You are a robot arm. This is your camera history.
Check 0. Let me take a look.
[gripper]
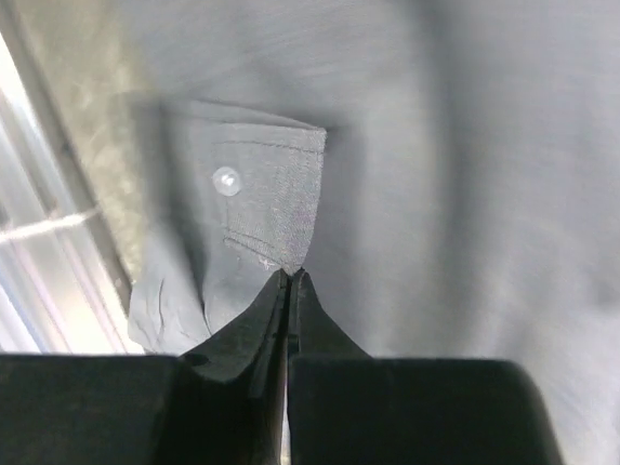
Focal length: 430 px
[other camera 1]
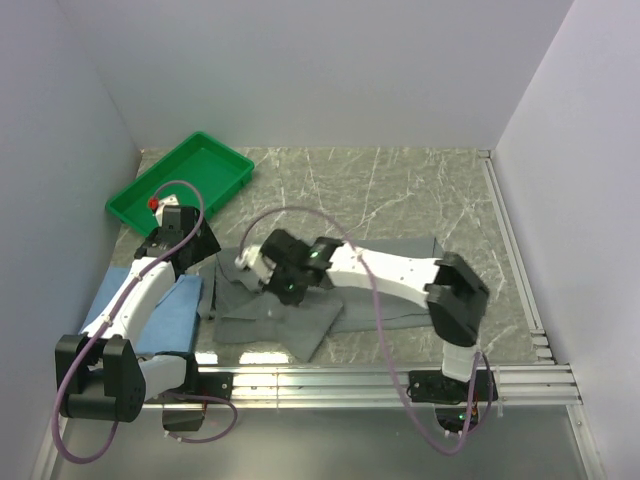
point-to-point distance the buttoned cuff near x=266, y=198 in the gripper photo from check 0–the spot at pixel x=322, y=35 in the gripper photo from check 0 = 75 millimetres
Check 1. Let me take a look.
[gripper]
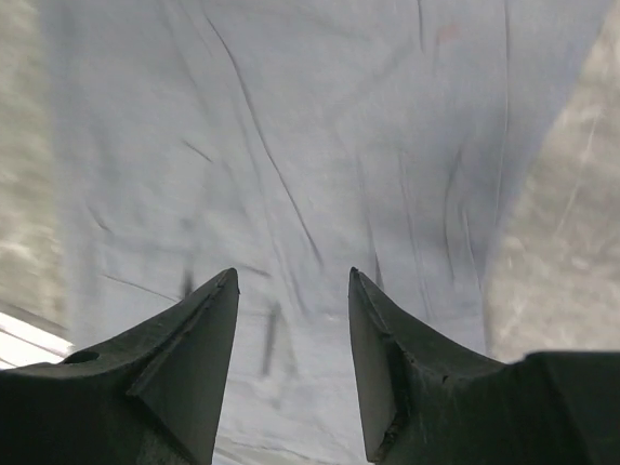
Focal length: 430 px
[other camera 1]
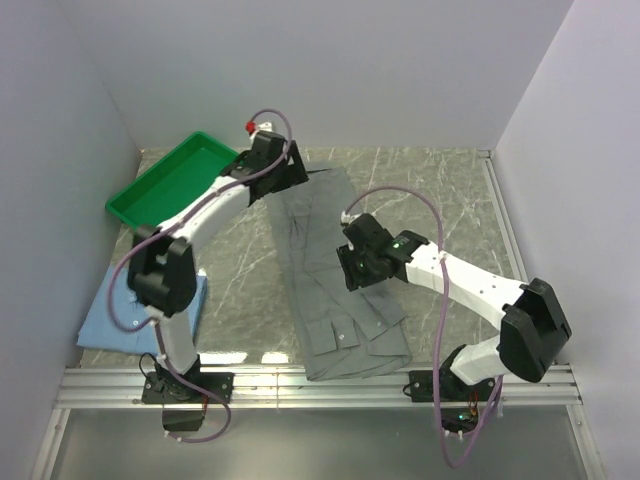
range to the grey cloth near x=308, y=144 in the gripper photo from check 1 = 225 millimetres
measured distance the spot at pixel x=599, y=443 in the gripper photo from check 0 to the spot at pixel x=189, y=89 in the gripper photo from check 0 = 308 millimetres
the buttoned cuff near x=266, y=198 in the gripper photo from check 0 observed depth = 200 millimetres
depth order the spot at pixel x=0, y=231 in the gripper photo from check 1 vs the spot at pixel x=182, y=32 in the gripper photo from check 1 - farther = the spot at pixel x=0, y=231 in the gripper photo from check 1
